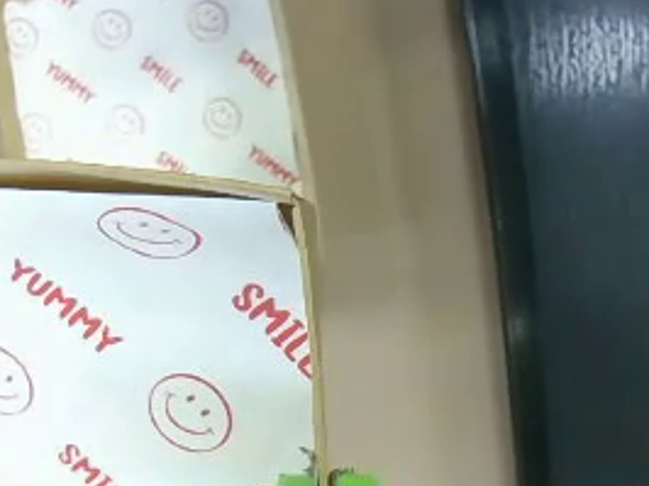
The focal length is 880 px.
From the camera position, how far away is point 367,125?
38.9 centimetres

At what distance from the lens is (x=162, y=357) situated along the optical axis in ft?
0.508

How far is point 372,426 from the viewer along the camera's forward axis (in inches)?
17.01

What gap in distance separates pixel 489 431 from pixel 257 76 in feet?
0.669

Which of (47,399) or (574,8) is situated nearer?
(47,399)

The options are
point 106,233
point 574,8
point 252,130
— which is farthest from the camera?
point 252,130

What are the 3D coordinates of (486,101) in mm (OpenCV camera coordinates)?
(67, -58, 357)

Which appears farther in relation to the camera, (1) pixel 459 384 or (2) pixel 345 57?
(1) pixel 459 384

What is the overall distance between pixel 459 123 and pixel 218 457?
253mm

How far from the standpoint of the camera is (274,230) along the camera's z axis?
0.479 ft

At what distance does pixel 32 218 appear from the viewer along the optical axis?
0.475 feet

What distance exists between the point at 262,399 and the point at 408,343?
265 mm

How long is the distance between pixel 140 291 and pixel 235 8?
254mm

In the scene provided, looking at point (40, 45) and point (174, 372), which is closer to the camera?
point (174, 372)

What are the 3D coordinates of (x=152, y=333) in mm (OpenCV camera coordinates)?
(-30, 16, 153)

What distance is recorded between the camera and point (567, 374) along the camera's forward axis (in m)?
0.407

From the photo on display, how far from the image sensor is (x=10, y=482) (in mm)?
166

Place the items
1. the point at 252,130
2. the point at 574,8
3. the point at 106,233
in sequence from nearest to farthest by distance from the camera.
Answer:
the point at 106,233 → the point at 574,8 → the point at 252,130

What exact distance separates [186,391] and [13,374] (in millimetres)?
33

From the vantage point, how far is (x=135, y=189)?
143 millimetres

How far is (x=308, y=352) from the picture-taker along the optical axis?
0.155 metres

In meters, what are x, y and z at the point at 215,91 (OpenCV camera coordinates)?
(-0.048, -0.068, 0.389)

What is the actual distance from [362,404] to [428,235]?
91 mm
